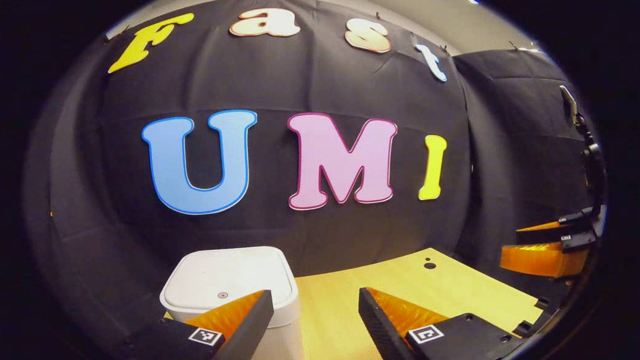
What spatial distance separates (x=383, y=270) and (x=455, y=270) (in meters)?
0.326

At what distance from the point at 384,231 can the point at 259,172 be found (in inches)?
20.25

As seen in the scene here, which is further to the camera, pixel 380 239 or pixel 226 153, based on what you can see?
pixel 380 239

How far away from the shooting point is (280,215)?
56.5cm

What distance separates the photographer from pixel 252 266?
29.1cm

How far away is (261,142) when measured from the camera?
507mm

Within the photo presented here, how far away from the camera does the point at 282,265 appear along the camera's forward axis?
0.993ft

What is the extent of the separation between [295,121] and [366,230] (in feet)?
1.577

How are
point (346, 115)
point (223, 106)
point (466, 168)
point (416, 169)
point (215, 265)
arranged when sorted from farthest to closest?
1. point (466, 168)
2. point (416, 169)
3. point (346, 115)
4. point (223, 106)
5. point (215, 265)

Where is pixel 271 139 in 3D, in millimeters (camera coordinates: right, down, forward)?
(-131, -126, 513)

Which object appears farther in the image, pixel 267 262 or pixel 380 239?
pixel 380 239

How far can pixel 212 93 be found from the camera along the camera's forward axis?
0.432m

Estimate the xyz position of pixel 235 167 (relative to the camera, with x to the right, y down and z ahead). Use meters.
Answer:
(-0.226, -0.042, 0.494)

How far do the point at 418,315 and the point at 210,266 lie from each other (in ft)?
1.099

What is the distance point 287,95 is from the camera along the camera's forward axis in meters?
0.502

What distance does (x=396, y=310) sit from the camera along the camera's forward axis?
90 millimetres

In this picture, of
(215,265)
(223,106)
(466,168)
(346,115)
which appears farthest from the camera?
(466,168)

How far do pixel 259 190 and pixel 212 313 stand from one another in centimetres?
46.3

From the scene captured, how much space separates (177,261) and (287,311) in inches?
21.45

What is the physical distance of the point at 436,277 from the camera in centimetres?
57.1

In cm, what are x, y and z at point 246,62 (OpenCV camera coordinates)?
(-20.7, -39.7, 44.4)

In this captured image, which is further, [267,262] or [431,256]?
[431,256]

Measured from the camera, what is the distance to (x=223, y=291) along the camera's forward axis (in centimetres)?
20.6
